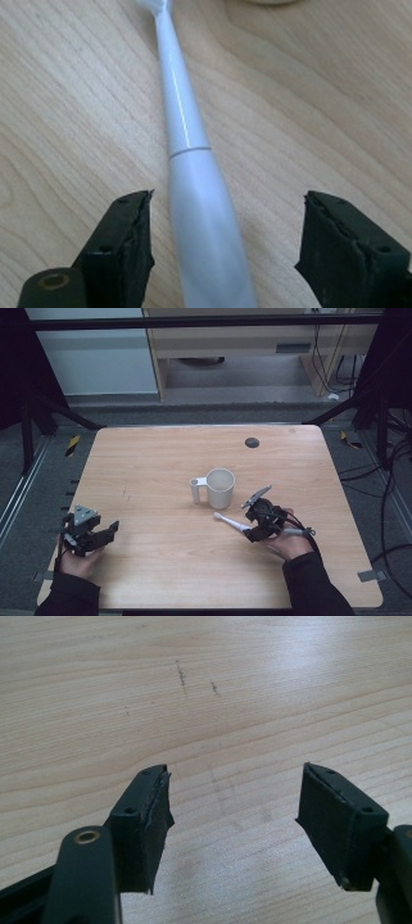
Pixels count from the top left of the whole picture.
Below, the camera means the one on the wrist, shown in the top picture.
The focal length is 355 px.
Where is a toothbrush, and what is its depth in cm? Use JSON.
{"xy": [202, 237], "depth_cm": 9.8}
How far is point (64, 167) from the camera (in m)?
0.14
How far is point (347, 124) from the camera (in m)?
0.15
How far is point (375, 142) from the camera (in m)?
0.15
